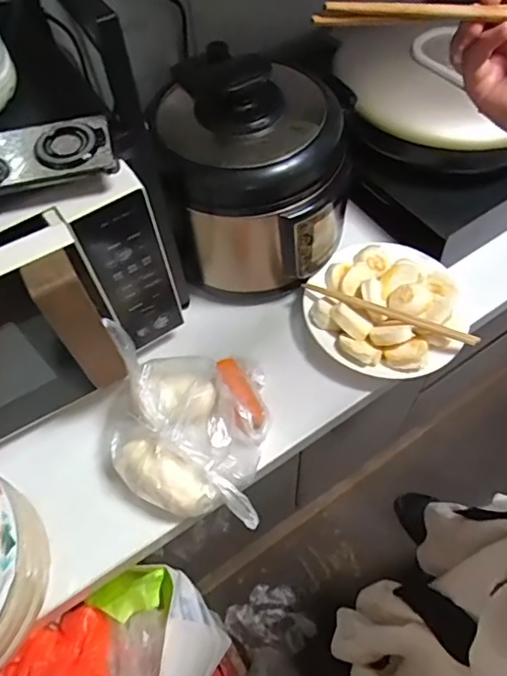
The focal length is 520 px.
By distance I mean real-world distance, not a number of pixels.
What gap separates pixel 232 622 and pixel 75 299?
41.22 inches

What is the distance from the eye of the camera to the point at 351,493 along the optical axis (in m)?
1.376

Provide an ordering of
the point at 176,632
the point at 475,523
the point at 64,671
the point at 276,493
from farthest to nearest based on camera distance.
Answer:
the point at 276,493, the point at 176,632, the point at 475,523, the point at 64,671

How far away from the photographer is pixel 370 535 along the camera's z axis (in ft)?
4.334

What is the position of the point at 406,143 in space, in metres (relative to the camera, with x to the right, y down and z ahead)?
(0.213, -0.273, 0.716)

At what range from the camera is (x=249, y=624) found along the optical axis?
1.248m

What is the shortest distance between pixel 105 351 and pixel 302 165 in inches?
12.25

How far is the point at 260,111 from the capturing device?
61.9 centimetres

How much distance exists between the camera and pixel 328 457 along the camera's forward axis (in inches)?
55.29

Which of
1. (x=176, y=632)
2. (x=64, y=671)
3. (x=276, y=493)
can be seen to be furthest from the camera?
(x=276, y=493)

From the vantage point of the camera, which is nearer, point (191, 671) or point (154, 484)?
point (154, 484)

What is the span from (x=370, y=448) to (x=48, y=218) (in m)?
1.125

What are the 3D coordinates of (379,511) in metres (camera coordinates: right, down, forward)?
(0.314, 0.432, 1.346)

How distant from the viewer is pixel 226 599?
1.272 meters

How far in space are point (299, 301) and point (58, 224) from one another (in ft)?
1.287

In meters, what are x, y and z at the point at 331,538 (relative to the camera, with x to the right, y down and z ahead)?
(0.192, 0.491, 1.320)

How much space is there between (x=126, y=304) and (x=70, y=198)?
15.9cm

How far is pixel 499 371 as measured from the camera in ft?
4.515

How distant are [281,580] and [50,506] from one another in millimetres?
765

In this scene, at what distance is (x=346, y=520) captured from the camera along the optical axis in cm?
134.2

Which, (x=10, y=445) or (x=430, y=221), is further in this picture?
(x=430, y=221)

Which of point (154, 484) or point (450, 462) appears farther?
point (450, 462)

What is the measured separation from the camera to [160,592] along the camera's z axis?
0.667 metres
